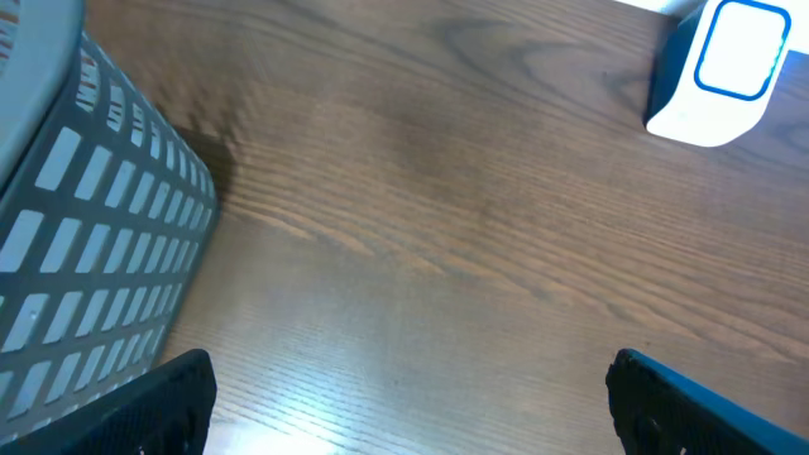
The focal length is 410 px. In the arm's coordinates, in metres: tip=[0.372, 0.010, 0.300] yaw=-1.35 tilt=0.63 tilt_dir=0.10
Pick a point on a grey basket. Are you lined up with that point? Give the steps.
Grey basket: pixel (108, 196)
Going straight down, the gripper lands at: (377, 316)
Gap right in the image ≈ -0.142 m
Gap up in the image ≈ 0.067 m
Image right, in the arm's axes = (cos(yaw), sin(yaw)) = (cos(-1.35), sin(-1.35)) = (0.219, -0.976)
Image up, in the arm's axes = (-sin(yaw), cos(yaw)) = (0.976, 0.219)
Move = gap right × image right + gap up × image up = -0.142 × (0.219, -0.976) + 0.067 × (0.976, 0.219) = (0.034, 0.153) m
Goal = tip + move = (0.372, 0.010) + (0.034, 0.153) = (0.406, 0.163) m
Length of the move = √(0.034² + 0.153²) = 0.157 m
Lined up (within 0.02 m)? 0.157 ≥ 0.02, so no
